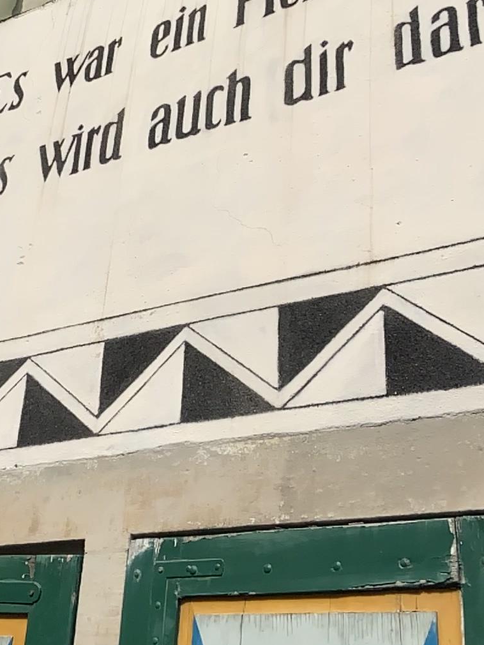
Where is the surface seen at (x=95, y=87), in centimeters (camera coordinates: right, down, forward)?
(-35, -57, 243)

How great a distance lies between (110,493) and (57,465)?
0.50 ft

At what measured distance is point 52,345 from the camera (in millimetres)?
2152

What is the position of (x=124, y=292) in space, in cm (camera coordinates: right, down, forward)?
(-24, -6, 210)

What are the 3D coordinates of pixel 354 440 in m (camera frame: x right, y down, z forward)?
(0.18, 0.19, 1.72)

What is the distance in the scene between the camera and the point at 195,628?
173 cm

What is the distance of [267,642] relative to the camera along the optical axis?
5.46 ft

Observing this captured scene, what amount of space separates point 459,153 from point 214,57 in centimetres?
68

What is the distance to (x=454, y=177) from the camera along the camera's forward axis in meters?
1.79

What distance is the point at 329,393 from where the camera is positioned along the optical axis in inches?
69.6

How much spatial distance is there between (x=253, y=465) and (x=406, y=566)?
1.07 ft

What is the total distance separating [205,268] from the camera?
202cm

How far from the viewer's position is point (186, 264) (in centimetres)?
205

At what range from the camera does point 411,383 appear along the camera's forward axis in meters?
1.70

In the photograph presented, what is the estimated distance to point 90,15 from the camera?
2.56m
